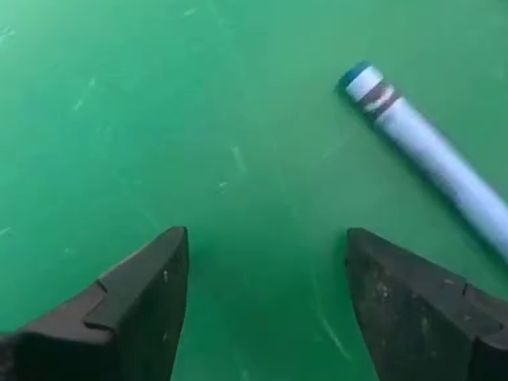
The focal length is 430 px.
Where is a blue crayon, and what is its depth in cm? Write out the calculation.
Pixel: (469, 200)
Edges: (461, 217), (491, 188)
Size in pixels = √((491 − 461)² + (217 − 188)²) = 42 px
Actual size ≈ 1.0 cm
Distance from the camera = focal length × actual size ÷ size in pixels = 430 × 1.0 ÷ 42 = 10.2 cm
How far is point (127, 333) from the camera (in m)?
0.061
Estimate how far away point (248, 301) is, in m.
0.111
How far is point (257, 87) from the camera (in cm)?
11.9
